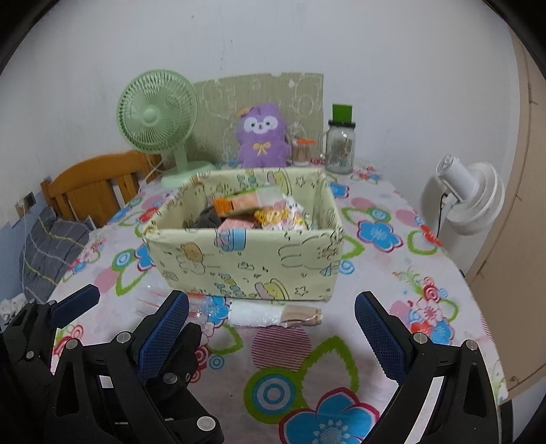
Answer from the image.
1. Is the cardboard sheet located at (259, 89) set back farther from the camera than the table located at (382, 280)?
yes
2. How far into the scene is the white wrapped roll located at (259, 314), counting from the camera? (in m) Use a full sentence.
From where the picture was taken, the white wrapped roll located at (259, 314) is about 0.192 metres away.
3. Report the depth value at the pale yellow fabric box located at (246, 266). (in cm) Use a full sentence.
The distance between the lens and the pale yellow fabric box located at (246, 266) is 19.0 centimetres.
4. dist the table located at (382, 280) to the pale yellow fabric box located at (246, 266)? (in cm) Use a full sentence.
The table located at (382, 280) and the pale yellow fabric box located at (246, 266) are 17.3 centimetres apart.
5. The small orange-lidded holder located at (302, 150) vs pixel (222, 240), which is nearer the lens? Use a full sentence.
Weighing the small orange-lidded holder located at (302, 150) against pixel (222, 240) for camera distance, the nearer is pixel (222, 240).
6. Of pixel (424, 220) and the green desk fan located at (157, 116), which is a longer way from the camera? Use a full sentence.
Checking pixel (424, 220) against the green desk fan located at (157, 116), the farther from the camera turns out to be pixel (424, 220).
